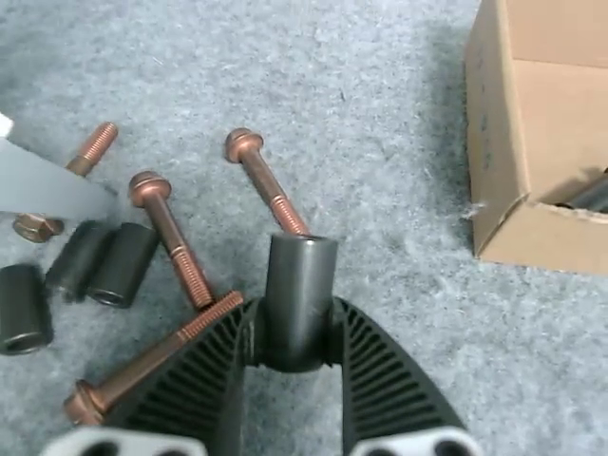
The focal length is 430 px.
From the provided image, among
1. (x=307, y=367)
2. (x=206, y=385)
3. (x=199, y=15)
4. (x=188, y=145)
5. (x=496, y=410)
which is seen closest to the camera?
(x=206, y=385)

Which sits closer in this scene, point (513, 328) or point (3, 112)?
point (513, 328)

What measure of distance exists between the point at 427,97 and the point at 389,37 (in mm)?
60

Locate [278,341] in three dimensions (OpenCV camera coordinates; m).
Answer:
(-0.010, 0.032, 0.123)

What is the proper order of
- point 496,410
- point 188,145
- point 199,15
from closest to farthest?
point 496,410, point 188,145, point 199,15

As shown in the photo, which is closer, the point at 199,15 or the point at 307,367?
the point at 307,367

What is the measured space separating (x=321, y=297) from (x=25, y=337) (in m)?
0.124

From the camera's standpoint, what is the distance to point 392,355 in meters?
0.101

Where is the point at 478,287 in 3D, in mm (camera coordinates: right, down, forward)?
(73, 26, 191)

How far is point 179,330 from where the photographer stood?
0.171 m

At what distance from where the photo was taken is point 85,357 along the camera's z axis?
0.173 m

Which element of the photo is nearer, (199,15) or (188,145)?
(188,145)

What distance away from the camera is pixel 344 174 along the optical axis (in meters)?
0.224

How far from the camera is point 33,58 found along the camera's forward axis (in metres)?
0.269

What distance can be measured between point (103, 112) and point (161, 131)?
1.52 inches

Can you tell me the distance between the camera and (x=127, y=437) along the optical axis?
6.9 centimetres

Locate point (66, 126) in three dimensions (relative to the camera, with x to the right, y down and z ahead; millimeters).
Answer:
(-138, -56, 238)

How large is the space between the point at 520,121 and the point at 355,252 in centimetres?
8.8

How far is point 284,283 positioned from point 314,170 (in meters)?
0.113

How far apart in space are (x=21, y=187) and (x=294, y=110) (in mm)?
146

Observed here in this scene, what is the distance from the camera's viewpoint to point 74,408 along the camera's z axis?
5.83 inches

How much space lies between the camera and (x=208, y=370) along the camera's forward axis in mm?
96

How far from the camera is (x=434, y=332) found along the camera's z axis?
0.180 metres
